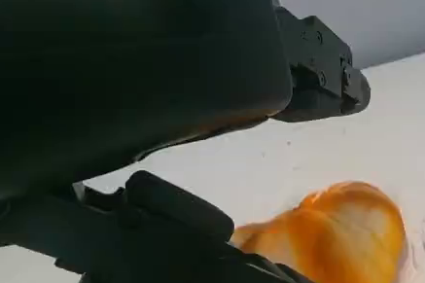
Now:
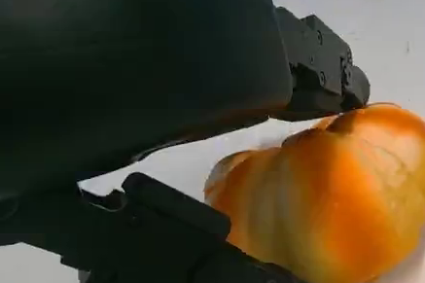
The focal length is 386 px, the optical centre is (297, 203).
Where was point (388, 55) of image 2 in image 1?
[342, 137]
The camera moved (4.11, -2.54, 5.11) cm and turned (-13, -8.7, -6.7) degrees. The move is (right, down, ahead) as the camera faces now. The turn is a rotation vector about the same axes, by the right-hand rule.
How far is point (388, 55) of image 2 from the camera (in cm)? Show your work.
Match in image 1: (342, 137)
Lens distortion: small
Without the rotation = (342, 137) rotated by (13, 8.7, 6.7) degrees = (422, 48)
Shift in x = 422 − 388 = 34 px
Pixels from centre = 422 − 297 = 125 px
Depth = (focal length × move right − pixels from centre × move ahead) ÷ shift = (386 × 4.11 − 125 × 5.11) ÷ 34 = (1586.46 − 638.75) ÷ 34 = 947.71 ÷ 34 = 27.9 cm
